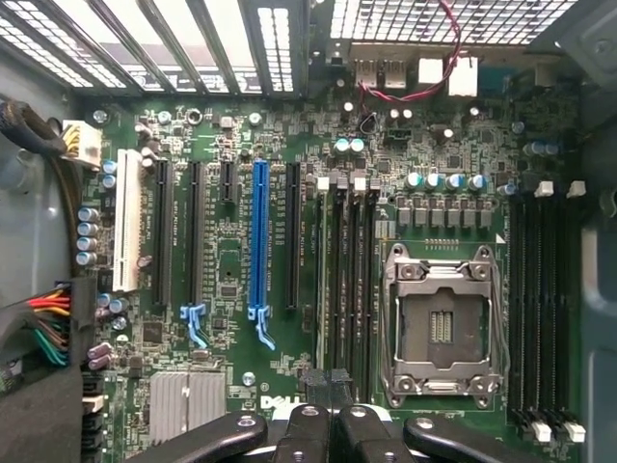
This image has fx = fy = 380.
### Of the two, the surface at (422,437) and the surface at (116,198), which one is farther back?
The surface at (116,198).

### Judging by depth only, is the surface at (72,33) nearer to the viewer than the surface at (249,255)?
Yes.

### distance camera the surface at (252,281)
23.5 cm.

